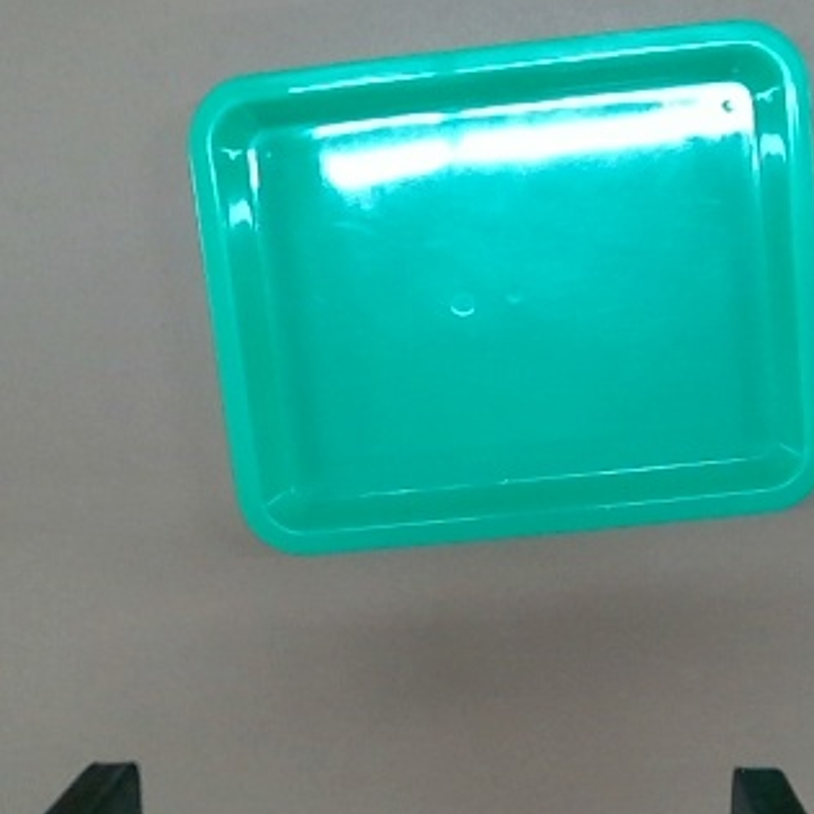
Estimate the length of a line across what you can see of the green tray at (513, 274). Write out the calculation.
Real size ≈ 26.4 cm
Opposite edges: (492, 46), (543, 530)
Size in pixels = √((543 − 492)² + (530 − 46)²) = 487 px
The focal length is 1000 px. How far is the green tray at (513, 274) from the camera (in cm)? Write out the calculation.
Distance = focal length × real size / size in pixels = 1000 × 26.4 / 487 = 54.2 cm
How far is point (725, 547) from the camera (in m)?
0.587
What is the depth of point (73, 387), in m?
0.585
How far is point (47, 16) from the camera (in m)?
0.557
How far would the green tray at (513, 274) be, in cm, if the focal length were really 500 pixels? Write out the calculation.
Distance = focal length × real size / size in pixels = 500 × 26.4 / 487 = 27.1 cm
